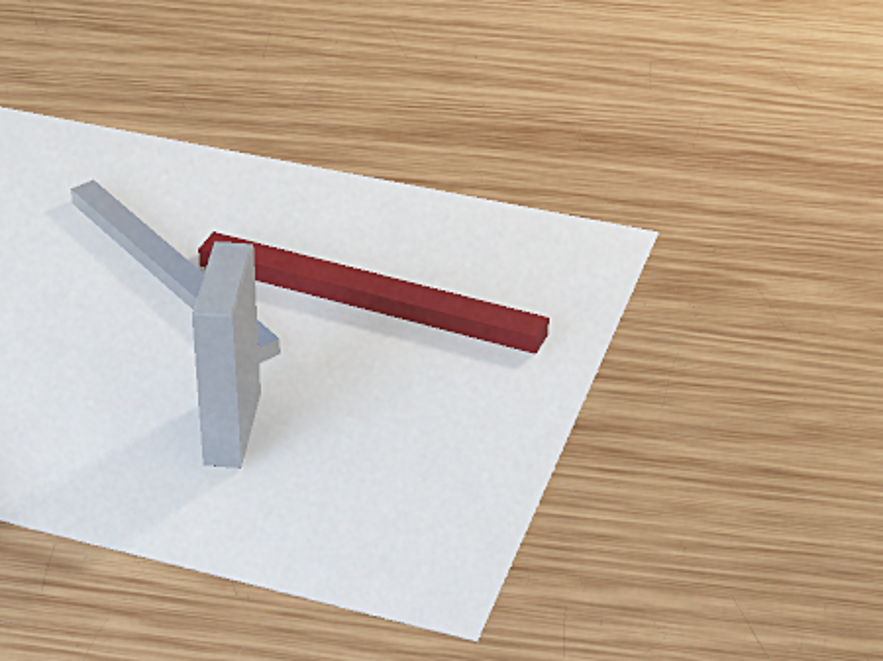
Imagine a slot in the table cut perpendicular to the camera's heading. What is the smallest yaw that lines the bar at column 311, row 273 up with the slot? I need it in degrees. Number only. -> 22
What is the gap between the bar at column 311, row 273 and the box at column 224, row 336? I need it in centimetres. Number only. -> 6
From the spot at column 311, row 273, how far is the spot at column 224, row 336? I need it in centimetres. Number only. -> 12
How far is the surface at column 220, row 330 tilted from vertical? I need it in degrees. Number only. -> 0
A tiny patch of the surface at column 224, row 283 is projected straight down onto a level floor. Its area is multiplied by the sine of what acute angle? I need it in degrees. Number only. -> 90
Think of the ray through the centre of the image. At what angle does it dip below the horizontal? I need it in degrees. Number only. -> 38
